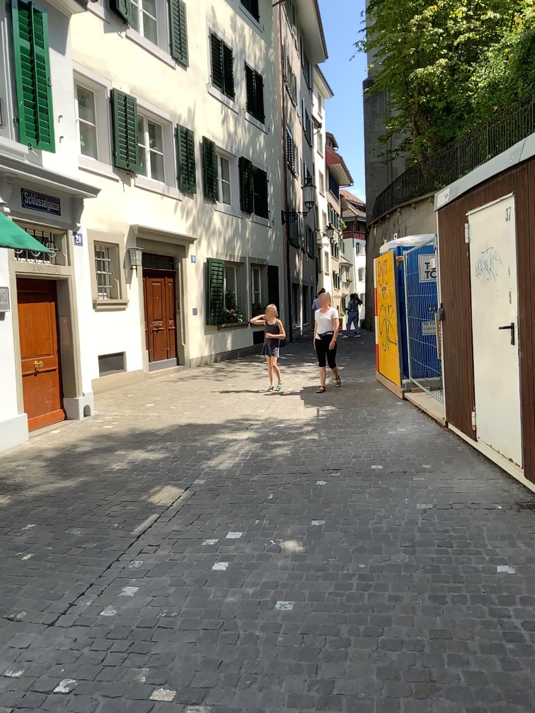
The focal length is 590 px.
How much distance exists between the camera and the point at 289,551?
3.61 m

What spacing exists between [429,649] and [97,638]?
1.52m

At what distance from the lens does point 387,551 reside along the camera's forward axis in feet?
11.5

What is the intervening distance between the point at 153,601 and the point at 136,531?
100 cm

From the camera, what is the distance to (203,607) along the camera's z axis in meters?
3.02

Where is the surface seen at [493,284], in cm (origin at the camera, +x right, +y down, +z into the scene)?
(177, -55, 468)

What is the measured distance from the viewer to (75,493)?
16.0ft

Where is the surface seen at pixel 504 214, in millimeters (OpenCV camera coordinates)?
(1727, -1026, 4348)

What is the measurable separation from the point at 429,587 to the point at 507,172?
297cm

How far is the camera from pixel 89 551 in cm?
377

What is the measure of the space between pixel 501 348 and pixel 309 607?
2650 millimetres

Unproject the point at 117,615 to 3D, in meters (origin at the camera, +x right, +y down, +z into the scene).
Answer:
(-0.77, 1.32, 3.00)

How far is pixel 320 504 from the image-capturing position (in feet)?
14.4

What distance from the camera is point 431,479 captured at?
4738mm

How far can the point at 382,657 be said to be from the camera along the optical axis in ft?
8.21

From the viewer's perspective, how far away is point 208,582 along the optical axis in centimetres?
328
